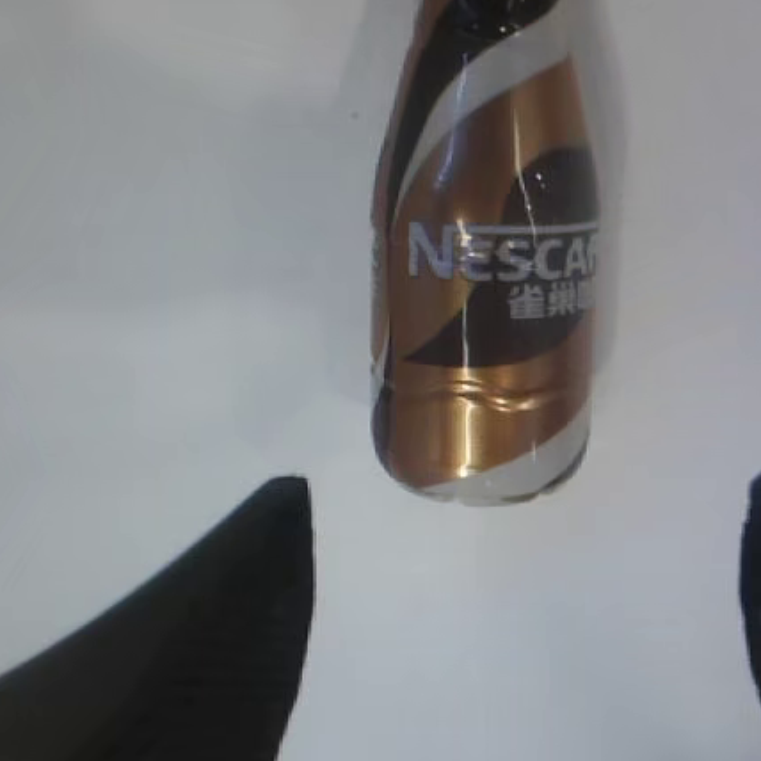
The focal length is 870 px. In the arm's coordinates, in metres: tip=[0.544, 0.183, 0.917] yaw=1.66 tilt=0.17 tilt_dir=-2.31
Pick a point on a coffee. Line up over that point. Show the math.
Coffee: pixel (488, 230)
Spot straight below the gripper: (567, 351)
Gap right in the picture: about -0.017 m
Gap up in the picture: about 0.030 m
Picture right, in the arm's axes = (cos(yaw), sin(yaw)) = (cos(1.66), sin(1.66)) = (-0.089, 0.996)
Picture up, in the arm's axes = (-sin(yaw), cos(yaw)) = (-0.996, -0.089)
Move = gap right * picture right + gap up * picture up = -0.017 * (-0.089, 0.996) + 0.030 * (-0.996, -0.089) = (-0.028, -0.020) m
Goal = tip + move = (0.544, 0.183) + (-0.028, -0.020) = (0.516, 0.163) m
Length of the move = sqrt((-0.028)^2 + (-0.020)^2) = 0.034 m
Lined up to begin with (within 0.02 m)? 0.034 >= 0.02, so no
